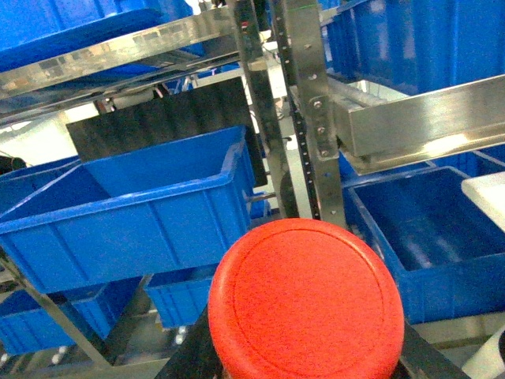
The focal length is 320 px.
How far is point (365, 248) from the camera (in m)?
0.071
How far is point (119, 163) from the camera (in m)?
0.820
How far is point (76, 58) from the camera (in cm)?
49.8
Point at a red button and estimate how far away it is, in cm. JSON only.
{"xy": [306, 300], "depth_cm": 6.5}
